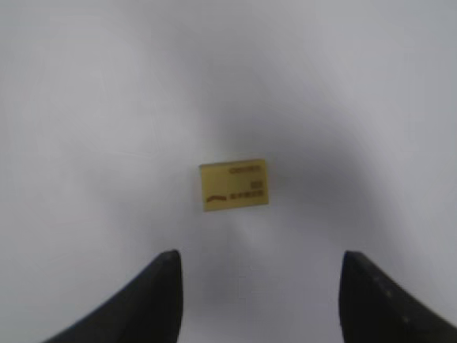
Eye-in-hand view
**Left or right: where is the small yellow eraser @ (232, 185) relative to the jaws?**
left

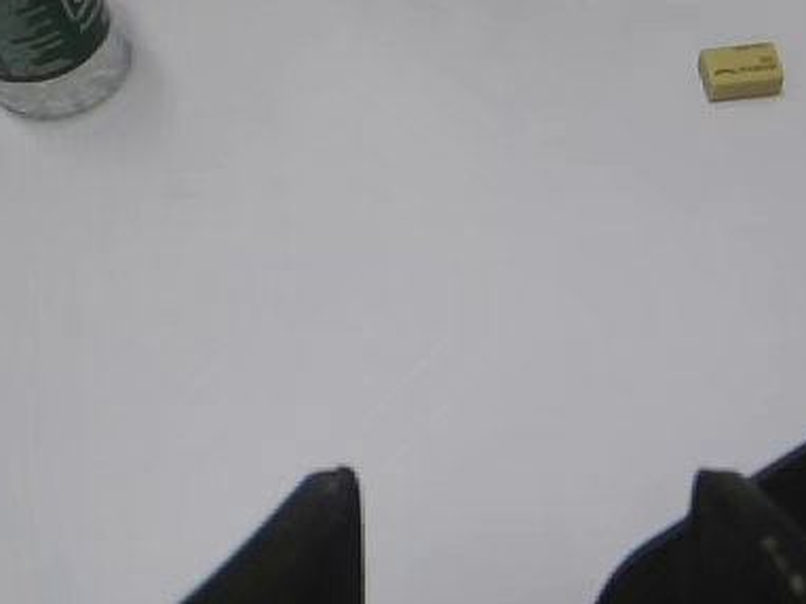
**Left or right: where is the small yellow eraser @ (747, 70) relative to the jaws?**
right

